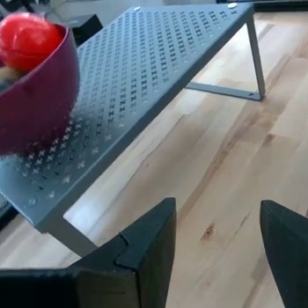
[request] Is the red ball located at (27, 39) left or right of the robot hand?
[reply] My answer: left.
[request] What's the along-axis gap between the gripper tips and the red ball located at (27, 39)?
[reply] I'd say 15.8 cm.
